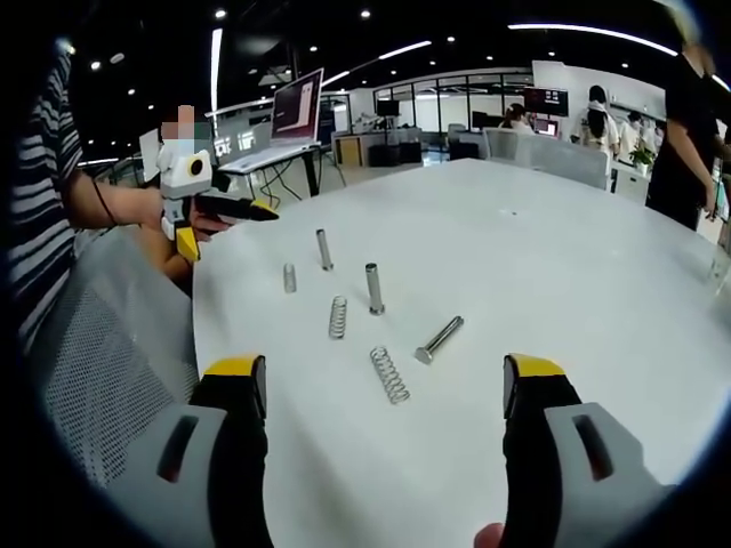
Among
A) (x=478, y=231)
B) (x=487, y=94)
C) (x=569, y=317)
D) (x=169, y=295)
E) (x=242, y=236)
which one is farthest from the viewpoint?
(x=487, y=94)

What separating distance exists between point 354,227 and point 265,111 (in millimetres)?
5698

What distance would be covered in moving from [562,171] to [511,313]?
1054 millimetres

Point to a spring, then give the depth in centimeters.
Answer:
[390, 376], 18.9 centimeters

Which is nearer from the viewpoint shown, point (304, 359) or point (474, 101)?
point (304, 359)

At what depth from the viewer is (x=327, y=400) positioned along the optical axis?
0.560ft

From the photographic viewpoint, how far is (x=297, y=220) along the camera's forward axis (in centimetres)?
57.5

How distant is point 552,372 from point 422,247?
0.334 metres

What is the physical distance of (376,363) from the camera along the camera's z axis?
0.202 meters

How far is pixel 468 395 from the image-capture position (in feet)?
0.528

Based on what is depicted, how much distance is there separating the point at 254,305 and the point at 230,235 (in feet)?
1.178

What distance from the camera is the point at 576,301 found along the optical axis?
231 millimetres

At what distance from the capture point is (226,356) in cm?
21.0

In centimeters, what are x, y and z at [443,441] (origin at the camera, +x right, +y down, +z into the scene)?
(4.8, 12.5, 13.1)

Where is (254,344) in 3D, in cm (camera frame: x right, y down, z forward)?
(-13.1, 8.8, 22.7)

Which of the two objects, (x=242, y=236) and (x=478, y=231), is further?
(x=242, y=236)

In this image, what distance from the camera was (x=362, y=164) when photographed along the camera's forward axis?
461.8 centimetres

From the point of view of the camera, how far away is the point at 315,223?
54.5cm
